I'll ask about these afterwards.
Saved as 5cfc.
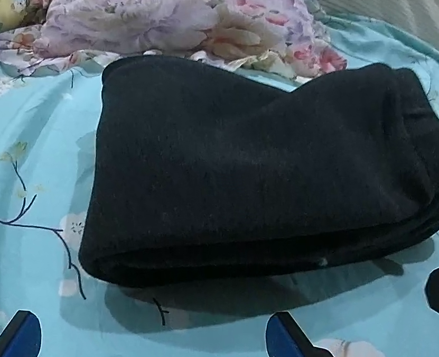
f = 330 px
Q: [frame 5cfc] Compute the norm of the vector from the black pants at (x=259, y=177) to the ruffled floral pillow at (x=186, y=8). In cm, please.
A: About 31.7cm apart.
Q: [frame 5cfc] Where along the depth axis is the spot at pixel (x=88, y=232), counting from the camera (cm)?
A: Approximately 12.5cm.
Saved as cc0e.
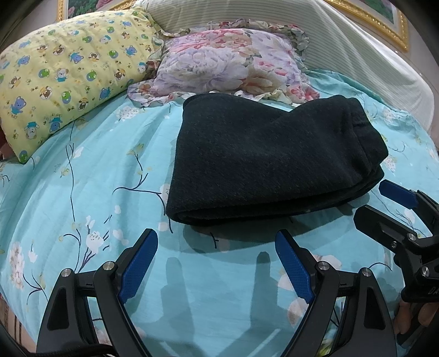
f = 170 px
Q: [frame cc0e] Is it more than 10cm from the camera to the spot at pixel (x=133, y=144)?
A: yes
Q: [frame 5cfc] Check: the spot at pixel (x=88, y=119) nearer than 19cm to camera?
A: no
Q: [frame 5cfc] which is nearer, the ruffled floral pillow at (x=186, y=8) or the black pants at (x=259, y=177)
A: The black pants is nearer.
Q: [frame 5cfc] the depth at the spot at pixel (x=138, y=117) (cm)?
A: Roughly 15.2cm.
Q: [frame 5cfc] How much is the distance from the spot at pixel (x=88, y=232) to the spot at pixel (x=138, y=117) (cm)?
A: Just about 6.1cm.
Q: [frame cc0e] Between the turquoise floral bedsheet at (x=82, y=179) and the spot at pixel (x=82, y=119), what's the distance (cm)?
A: Approximately 20.4cm.
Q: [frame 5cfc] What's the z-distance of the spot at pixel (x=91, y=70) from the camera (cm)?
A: Roughly 33.8cm from the viewpoint.
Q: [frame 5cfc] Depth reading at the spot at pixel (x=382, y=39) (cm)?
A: Estimated at 47.8cm.
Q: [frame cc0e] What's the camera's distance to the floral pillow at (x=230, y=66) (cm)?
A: Approximately 30.8cm.
